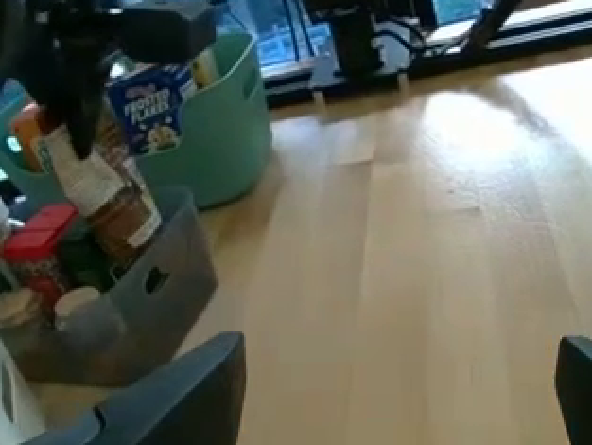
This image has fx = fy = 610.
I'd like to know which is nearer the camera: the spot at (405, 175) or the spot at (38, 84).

It's the spot at (38, 84).

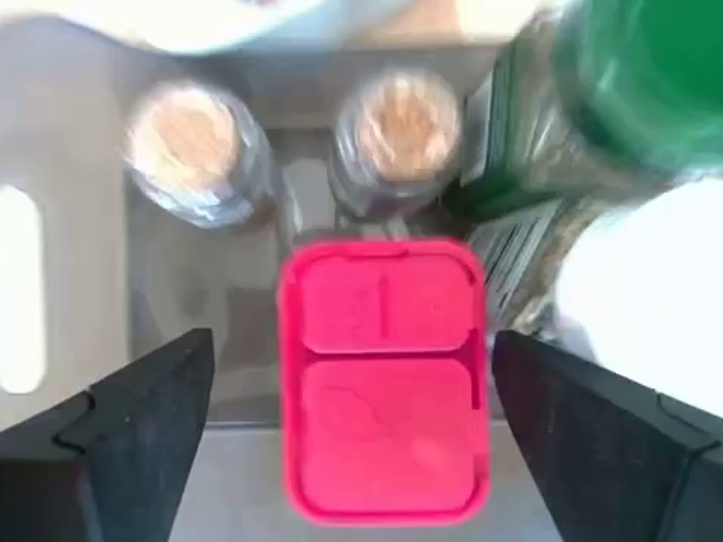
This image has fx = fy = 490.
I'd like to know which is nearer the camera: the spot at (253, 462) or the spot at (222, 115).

It's the spot at (222, 115).

